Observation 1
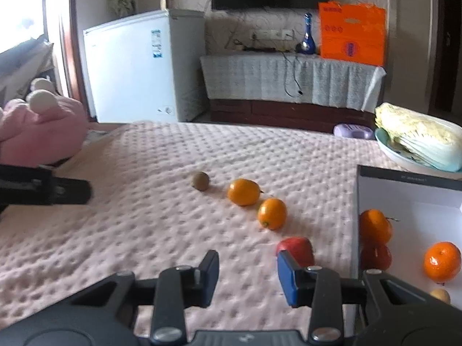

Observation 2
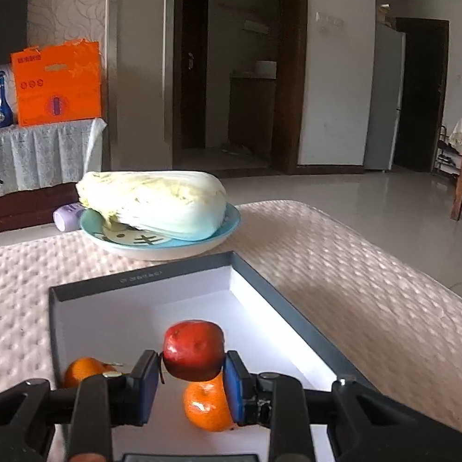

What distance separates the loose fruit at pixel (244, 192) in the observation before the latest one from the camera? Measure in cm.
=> 31.8 cm.
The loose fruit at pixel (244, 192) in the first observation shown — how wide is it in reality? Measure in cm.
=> 4.0 cm.
